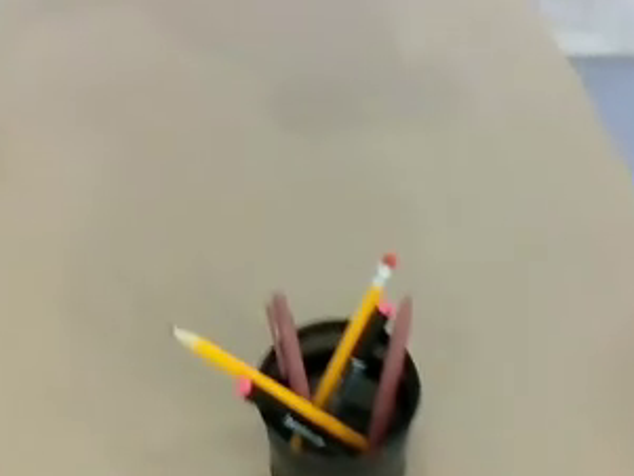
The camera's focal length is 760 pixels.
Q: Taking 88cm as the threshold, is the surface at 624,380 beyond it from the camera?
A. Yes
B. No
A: B
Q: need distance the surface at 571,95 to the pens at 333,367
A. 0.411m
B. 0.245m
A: A
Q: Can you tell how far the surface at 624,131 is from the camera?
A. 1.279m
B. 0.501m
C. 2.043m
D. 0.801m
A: C
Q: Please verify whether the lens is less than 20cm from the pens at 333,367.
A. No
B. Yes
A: A
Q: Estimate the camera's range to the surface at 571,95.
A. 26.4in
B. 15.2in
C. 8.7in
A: A
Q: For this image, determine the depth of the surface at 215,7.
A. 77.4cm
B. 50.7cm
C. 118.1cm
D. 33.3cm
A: A
